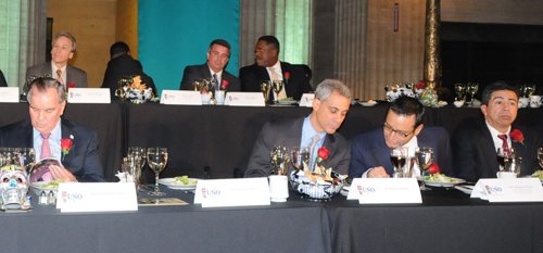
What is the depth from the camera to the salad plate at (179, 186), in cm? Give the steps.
Opposite edges: (158, 183), (196, 184)
True span parallel to the image plane ≈ 15.7 cm
Apparent span = √((196 - 158)² + (184 - 183)²) = 38 px
Focal length ≈ 670 px
Distance from the camera = focal length × true span / apparent span = 670 × 15.7 / 38 = 276.8 cm
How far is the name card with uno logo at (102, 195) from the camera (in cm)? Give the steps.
Opposite edges: (58, 197), (137, 196)
True span parallel to the image plane ≈ 25.7 cm
Apparent span = √((137 - 58)² + (197 - 196)²) = 79 px
Distance from the camera = focal length × true span / apparent span = 670 × 25.7 / 79 = 218.0 cm
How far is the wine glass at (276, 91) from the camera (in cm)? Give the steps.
Opposite edges: (278, 80), (276, 102)
True span parallel to the image plane ≈ 17.2 cm
Apparent span = √((278 - 276)² + (102 - 80)²) = 22 px
Distance from the camera = focal length × true span / apparent span = 670 × 17.2 / 22 = 523.8 cm
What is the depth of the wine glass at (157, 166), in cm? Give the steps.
Opposite edges: (157, 147), (157, 195)
True span parallel to the image plane ≈ 20.4 cm
Apparent span = 195 - 147 = 48 px
Distance from the camera = focal length × true span / apparent span = 670 × 20.4 / 48 = 284.7 cm
